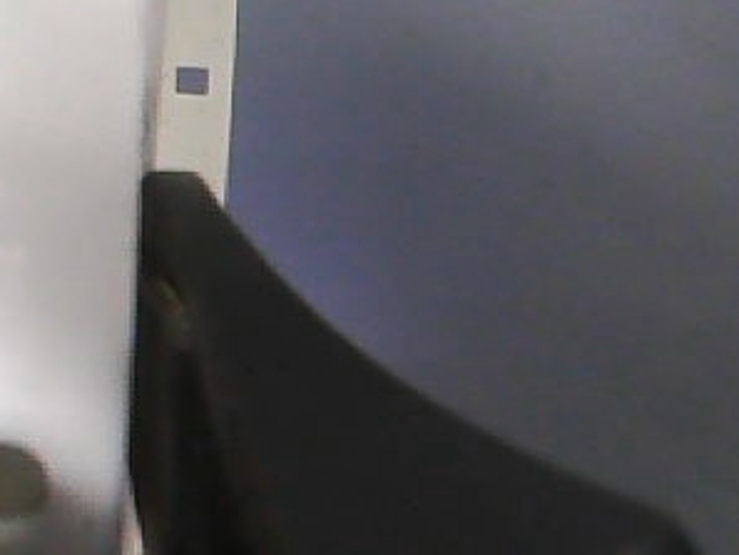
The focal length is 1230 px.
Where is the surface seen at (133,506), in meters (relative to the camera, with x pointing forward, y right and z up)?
(0.106, -0.020, -0.020)

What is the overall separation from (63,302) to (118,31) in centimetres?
2.2

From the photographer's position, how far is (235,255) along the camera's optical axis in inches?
4.10

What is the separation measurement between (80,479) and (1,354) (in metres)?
0.012

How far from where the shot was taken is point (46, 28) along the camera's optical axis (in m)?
0.096

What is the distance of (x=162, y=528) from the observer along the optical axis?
0.097 m

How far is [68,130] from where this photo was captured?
0.098 metres

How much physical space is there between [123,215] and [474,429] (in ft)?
0.119

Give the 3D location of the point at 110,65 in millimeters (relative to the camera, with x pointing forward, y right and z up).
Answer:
(98, -21, 17)

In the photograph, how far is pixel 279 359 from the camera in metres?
0.087

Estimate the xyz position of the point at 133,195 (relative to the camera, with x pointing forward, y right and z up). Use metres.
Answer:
(0.100, -0.020, 0.007)

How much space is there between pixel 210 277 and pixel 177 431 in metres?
0.014

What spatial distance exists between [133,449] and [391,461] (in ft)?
0.132

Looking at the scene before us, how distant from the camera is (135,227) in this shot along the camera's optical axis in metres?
0.101

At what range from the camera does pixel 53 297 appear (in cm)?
9.8

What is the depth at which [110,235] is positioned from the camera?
0.326 ft

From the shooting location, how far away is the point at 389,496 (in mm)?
69
